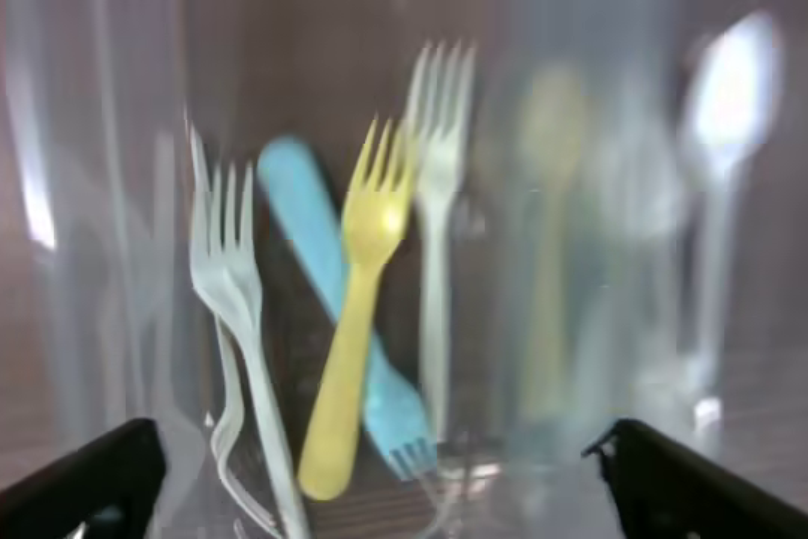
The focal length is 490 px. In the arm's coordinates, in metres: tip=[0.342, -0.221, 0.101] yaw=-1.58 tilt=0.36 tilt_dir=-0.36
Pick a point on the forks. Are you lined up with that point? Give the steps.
Forks: pixel (355, 330)
Spot straight below the gripper: (353, 323)
Error right in the picture ≈ 0.001 m
Error up in the picture ≈ -0.003 m
Picture right, in the arm's axes = (cos(yaw), sin(yaw)) = (cos(-1.58), sin(-1.58)) = (-0.009, -1.000)
Picture up, in the arm's axes = (-sin(yaw), cos(yaw)) = (1.000, -0.009)
Move = error right × picture right + error up × picture up = 0.001 × (-0.009, -1.000) + (-0.003) × (1.000, -0.009) = (-0.003, -0.001) m
Target = tip + move = (0.342, -0.221) + (-0.003, -0.001) = (0.339, -0.222) m
Distance to move = √((-0.003)² + (-0.001)²) = 0.003 m
Lined up (within 0.02 m)? 0.003 < 0.02, so yes
